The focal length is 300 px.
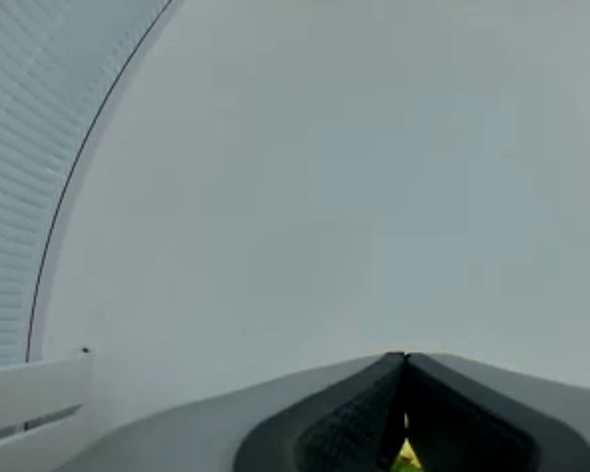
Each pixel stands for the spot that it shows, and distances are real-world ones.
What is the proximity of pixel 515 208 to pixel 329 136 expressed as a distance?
0.478 meters

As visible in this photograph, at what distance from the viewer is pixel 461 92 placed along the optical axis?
638mm

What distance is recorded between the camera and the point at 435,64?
670 mm

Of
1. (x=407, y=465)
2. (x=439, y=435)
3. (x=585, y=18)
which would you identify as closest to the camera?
(x=439, y=435)

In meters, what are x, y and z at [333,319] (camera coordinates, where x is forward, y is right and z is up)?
(0.629, 0.075, -0.176)

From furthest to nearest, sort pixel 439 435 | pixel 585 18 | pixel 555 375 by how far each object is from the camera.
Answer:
pixel 585 18, pixel 555 375, pixel 439 435

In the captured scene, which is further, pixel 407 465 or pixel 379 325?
pixel 379 325

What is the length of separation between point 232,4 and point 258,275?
0.713 m

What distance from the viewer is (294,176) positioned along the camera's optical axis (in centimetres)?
70.7

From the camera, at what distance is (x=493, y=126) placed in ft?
1.973

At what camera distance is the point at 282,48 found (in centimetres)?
79.2

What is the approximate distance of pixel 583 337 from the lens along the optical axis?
1.509ft

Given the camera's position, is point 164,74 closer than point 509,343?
No

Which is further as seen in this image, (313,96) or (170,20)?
(313,96)

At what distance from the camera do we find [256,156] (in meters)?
0.739

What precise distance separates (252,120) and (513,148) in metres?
0.667

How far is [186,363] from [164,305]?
0.140 m

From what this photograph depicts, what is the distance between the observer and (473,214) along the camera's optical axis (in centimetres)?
58.4

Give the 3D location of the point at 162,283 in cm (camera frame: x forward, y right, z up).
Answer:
(74.2, -31.6, -11.3)

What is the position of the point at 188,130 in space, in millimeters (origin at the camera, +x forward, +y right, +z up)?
(771, -281, 260)

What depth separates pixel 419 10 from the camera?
2.354ft

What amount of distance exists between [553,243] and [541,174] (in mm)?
180

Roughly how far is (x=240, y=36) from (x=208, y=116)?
0.887ft
